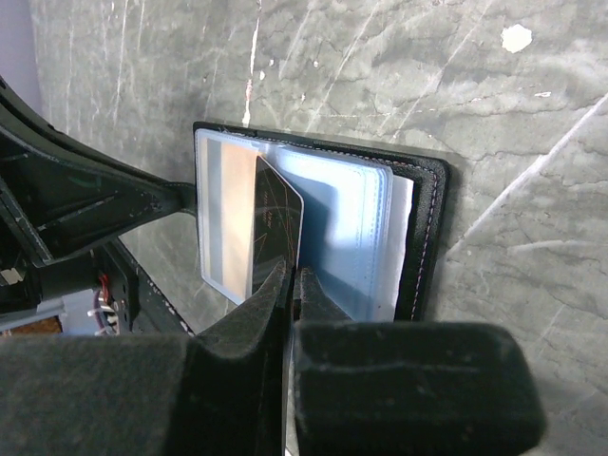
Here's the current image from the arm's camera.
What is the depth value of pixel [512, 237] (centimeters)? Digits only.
11
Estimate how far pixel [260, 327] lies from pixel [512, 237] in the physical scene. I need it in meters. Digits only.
0.08
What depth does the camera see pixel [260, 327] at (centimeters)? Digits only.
8
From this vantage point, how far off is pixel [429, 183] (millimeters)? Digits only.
118
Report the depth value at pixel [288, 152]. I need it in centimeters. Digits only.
16
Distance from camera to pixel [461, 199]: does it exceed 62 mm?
Yes.
